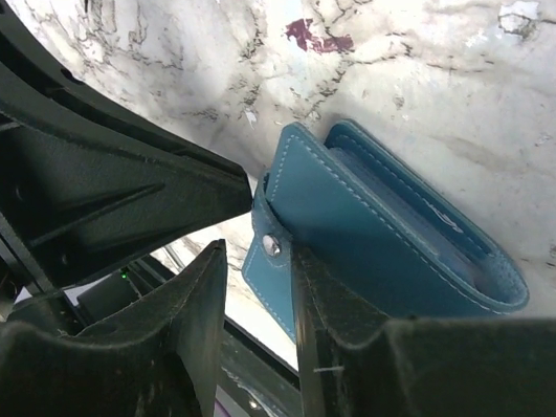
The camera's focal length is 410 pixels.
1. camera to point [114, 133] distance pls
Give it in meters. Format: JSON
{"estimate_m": 0.14}
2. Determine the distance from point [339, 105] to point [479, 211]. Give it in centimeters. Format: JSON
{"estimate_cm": 5}
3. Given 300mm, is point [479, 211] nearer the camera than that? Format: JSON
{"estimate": true}
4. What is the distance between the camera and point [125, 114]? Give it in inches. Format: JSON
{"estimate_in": 6}
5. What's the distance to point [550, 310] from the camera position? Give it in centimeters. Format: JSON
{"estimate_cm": 11}
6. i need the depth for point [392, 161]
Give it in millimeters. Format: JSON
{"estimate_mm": 120}
